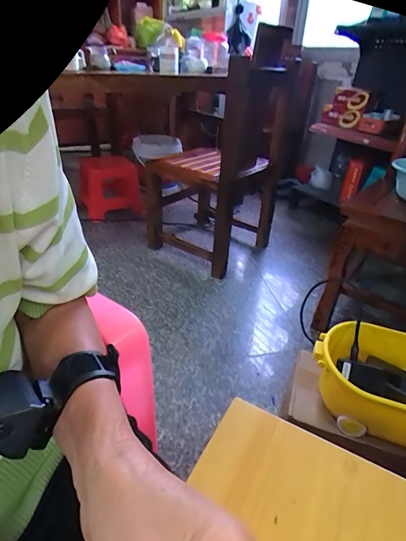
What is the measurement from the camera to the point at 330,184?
1.827m

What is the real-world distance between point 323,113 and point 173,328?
1.361 m

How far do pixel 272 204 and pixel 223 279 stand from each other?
44.5 centimetres

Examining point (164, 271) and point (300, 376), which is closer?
point (300, 376)

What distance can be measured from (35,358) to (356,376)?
47.3 centimetres

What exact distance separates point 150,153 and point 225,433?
77.65 inches

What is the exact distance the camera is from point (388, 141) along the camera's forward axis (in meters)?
1.293

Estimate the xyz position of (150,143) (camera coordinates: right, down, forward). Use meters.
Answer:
(-0.307, -0.744, 1.946)

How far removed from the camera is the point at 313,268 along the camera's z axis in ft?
4.892

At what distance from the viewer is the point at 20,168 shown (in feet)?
0.686

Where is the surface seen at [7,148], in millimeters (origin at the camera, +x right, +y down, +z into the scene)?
(-118, -73, 200)

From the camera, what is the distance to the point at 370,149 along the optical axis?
59.38 inches

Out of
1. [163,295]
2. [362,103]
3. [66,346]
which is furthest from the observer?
[362,103]

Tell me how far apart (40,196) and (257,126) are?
102.1 centimetres

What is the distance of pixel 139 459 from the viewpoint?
17.7cm

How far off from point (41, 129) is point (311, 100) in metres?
1.993

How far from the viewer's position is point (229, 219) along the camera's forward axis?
1266mm

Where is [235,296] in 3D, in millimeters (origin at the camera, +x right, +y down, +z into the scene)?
(126, 100, 1287)

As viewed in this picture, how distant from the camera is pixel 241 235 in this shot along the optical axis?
1.651 m

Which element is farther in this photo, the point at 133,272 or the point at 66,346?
the point at 133,272

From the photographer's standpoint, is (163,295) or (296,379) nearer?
(296,379)

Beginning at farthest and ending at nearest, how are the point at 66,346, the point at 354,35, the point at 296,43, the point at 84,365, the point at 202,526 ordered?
the point at 296,43 → the point at 354,35 → the point at 66,346 → the point at 84,365 → the point at 202,526

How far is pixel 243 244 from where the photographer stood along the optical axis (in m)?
1.610
